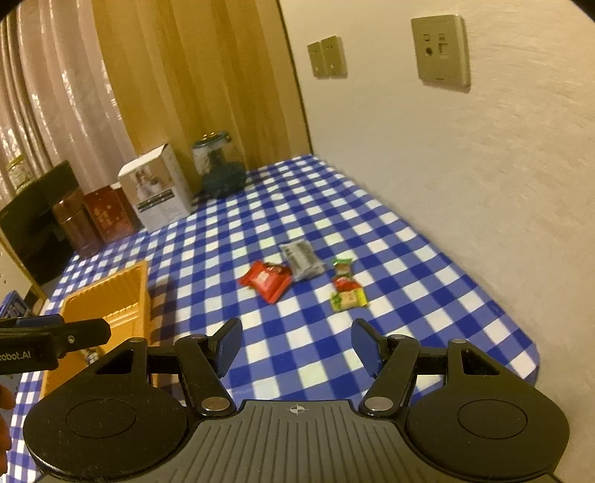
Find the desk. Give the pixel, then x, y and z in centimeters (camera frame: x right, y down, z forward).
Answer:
(428, 260), at (19.5, 0.4, 38.0)

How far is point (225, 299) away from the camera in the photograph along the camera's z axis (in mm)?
417

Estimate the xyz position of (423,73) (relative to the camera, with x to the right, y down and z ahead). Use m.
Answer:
(0.159, -0.229, 0.264)

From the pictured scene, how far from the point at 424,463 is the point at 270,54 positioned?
2.771 ft

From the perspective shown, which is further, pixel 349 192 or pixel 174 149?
pixel 174 149

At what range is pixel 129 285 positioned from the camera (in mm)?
447

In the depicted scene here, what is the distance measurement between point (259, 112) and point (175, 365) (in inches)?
30.74

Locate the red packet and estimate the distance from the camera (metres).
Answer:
(266, 281), 0.396 metres

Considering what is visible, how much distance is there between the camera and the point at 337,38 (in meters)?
0.396

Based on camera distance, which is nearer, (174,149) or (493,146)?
(493,146)

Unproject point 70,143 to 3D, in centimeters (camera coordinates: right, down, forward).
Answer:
(-135.3, -69.0, 115.7)

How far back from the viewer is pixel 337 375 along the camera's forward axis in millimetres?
282

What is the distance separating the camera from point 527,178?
19.4 cm

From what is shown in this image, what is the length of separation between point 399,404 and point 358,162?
1.873 feet

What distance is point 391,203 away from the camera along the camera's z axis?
0.496m

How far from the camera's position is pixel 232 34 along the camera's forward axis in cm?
55.6

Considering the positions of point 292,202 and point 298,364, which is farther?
point 292,202

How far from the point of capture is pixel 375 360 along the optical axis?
0.091 meters

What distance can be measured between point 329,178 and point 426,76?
0.407 m
